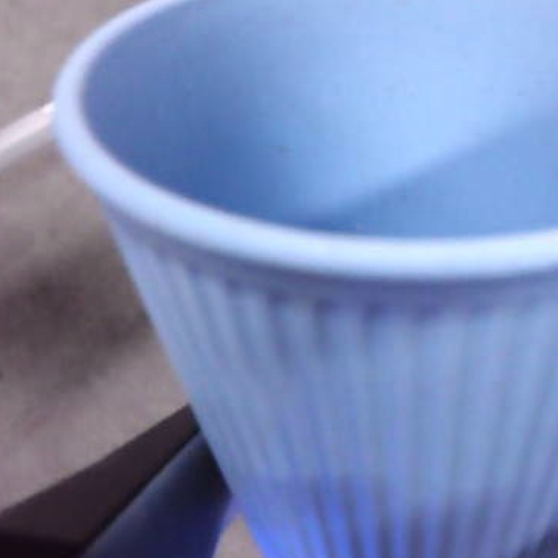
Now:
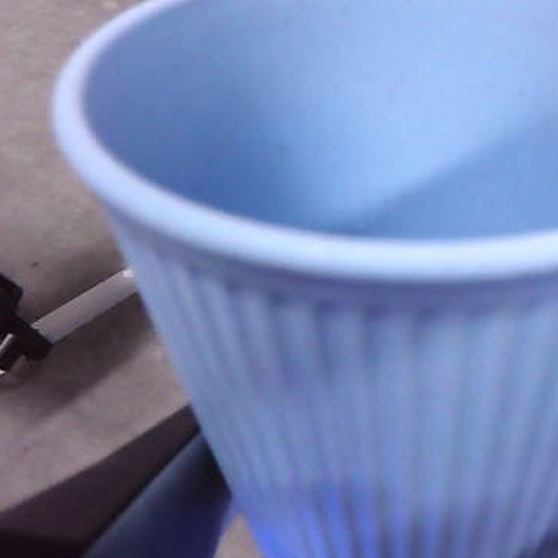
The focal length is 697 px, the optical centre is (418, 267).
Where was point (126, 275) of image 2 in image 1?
hidden
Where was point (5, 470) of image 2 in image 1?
[14, 444]
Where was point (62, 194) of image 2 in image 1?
hidden
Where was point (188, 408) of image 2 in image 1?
on the gripper
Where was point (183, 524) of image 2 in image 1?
on the gripper
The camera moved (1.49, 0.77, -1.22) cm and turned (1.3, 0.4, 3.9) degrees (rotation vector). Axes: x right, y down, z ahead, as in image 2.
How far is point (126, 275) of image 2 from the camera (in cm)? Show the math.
Match in image 1: hidden, so can't triangulate
Estimated depth ~ 51.2 cm
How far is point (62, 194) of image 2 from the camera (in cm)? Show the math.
Match in image 1: hidden, so can't triangulate
Estimated depth ~ 57.0 cm
